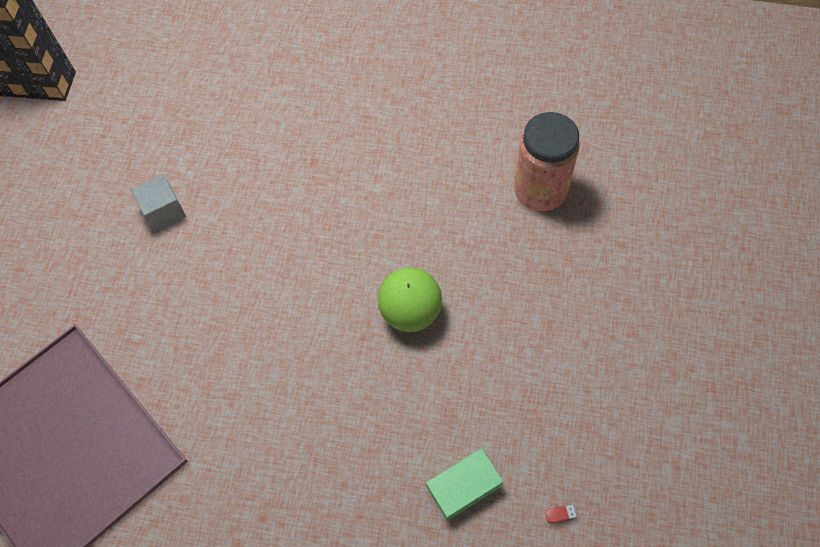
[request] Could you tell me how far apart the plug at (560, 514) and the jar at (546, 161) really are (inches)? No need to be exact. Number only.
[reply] 16
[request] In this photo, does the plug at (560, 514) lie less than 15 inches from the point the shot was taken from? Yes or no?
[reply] No
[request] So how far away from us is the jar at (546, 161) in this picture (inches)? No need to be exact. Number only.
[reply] 41
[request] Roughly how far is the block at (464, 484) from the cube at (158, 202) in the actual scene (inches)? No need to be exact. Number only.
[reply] 21
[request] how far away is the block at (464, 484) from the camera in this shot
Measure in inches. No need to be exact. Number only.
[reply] 38
